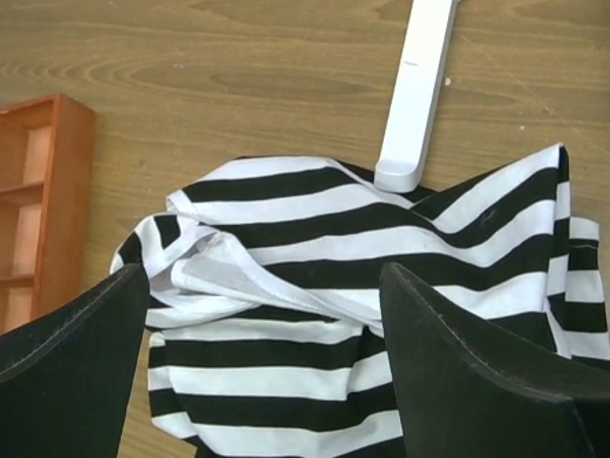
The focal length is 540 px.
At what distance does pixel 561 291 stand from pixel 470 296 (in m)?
0.06

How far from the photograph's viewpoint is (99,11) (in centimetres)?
56.1

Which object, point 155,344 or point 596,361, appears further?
point 155,344

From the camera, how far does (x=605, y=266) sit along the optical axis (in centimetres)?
34.4

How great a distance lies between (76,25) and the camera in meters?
0.57

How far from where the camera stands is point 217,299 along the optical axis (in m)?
0.37

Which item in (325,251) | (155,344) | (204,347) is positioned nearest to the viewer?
(325,251)

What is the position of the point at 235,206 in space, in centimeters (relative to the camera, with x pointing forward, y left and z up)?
(41.9, 5.5, 1.8)

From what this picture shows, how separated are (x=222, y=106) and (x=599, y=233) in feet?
1.02

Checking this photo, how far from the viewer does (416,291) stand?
4.73 inches

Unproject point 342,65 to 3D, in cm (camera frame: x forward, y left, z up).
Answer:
(44.0, -3.0, 13.5)

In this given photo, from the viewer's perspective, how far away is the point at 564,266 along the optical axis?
0.961 feet

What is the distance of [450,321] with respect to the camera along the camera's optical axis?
101 mm

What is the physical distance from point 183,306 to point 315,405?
11.6 centimetres

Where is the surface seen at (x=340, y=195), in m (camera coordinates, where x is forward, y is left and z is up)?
(0.369, -0.024, 0.023)

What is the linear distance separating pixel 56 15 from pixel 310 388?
506 mm

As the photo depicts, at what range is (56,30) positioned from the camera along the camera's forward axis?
1.902ft

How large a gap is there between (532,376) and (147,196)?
17.71 inches

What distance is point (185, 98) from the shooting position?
49.3 centimetres

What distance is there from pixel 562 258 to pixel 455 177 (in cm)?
11.4

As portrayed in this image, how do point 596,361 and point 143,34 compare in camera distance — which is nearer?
point 596,361

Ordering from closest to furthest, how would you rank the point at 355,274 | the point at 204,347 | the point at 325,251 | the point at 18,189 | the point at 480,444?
the point at 480,444, the point at 355,274, the point at 325,251, the point at 204,347, the point at 18,189

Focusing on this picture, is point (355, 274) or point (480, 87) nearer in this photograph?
point (355, 274)
